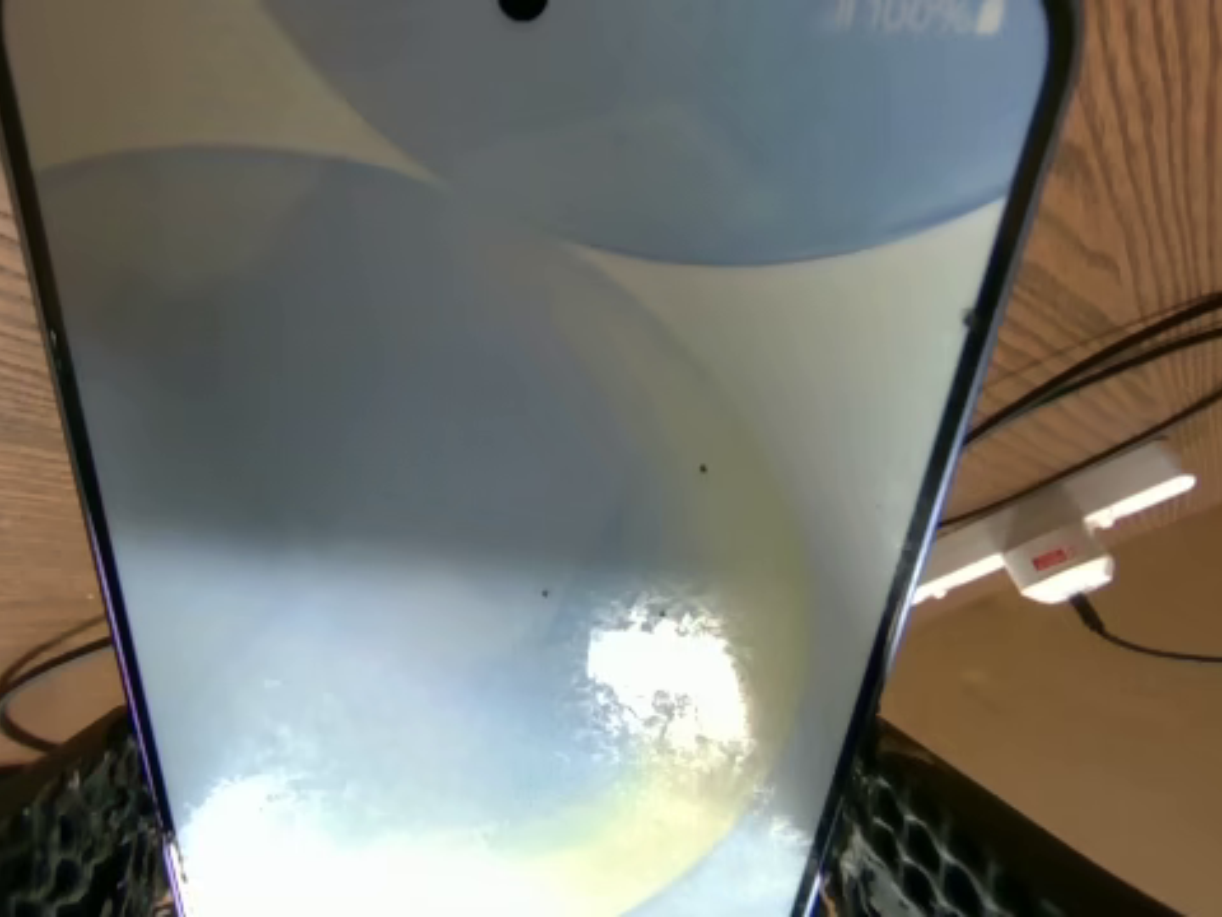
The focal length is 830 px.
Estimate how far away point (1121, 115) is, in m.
0.189
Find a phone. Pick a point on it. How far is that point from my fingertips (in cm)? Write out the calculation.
Where the fingertips would meet: pixel (504, 752), depth ~ 9.5 cm
Phone: pixel (518, 276), depth ~ 6.3 cm
Forward = object depth - fingertip depth = 6.3 - 9.5 = -3.2 cm
Right of the fingertips ~ 0.1 cm
Down from the fingertips ~ -4.8 cm
Straight-line distance = sqrt(forward**2 + right**2 + down**2) = sqrt((-3.2)**2 + 0.1**2 + (-4.8)**2) = 5.8 cm
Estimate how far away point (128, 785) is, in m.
0.081
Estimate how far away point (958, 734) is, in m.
0.870
